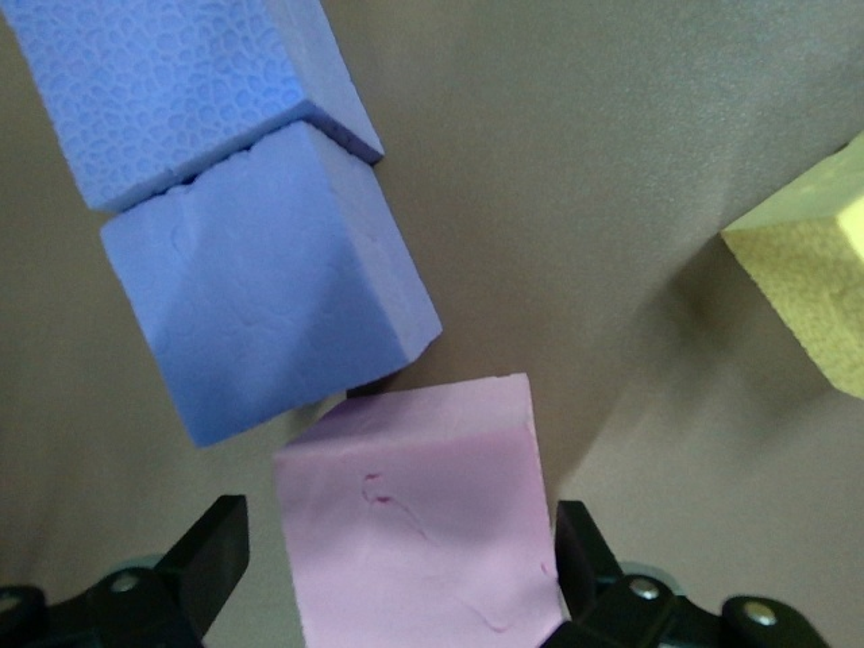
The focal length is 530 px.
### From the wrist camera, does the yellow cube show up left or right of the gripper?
Right.

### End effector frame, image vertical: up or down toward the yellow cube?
Up.

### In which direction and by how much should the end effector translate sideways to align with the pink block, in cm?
Right: 0.5cm.

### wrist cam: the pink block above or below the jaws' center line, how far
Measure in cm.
Up: 2.8cm.

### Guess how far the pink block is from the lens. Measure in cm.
11.9cm.

